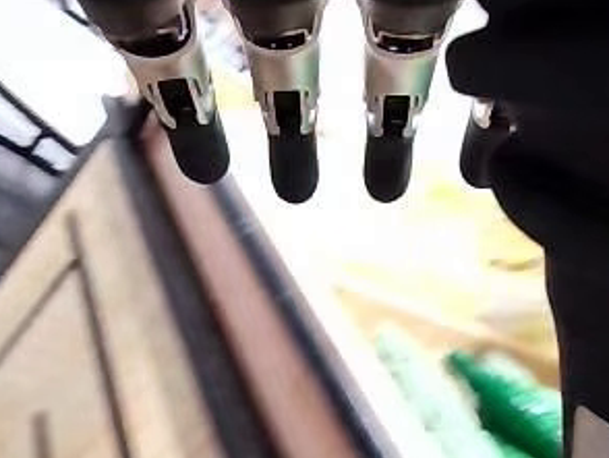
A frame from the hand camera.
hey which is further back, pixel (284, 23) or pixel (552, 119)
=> pixel (284, 23)
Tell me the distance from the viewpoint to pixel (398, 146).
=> 0.182m
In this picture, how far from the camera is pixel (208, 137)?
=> 0.166m
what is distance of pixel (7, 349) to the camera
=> 0.682m
